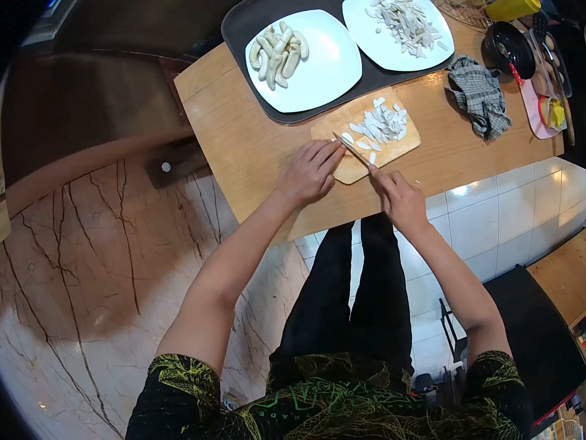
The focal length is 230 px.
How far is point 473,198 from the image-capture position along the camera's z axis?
0.953 meters

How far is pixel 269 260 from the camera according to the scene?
995 millimetres

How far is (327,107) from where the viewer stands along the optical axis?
41.1cm

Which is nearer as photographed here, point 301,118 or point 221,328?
point 221,328

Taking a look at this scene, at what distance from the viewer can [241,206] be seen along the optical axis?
56.2cm

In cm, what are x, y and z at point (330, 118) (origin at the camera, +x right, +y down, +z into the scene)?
(7.3, -20.8, 42.3)

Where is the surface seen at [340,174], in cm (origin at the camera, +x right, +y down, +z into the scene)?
(10.1, -9.8, 46.7)

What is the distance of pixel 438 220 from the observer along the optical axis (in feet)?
3.590

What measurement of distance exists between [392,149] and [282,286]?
77.7 cm

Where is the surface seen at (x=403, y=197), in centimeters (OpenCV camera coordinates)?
(20.3, -4.3, 37.9)

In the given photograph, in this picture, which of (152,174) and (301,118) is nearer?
(301,118)

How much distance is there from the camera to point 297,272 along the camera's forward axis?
3.900ft

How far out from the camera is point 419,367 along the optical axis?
1.571 meters

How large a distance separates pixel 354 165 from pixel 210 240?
18.89 inches

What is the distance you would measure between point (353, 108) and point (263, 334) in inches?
29.54

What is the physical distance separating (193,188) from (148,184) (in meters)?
0.187

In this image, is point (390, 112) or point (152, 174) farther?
point (152, 174)

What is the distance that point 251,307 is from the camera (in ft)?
2.460

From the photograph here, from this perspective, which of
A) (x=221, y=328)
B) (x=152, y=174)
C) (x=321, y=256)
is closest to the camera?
(x=221, y=328)

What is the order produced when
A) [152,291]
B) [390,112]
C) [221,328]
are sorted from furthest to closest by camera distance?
[152,291] > [390,112] > [221,328]

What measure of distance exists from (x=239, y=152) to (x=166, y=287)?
36.8cm

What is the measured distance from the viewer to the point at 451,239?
1.082m

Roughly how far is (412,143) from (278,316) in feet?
2.593
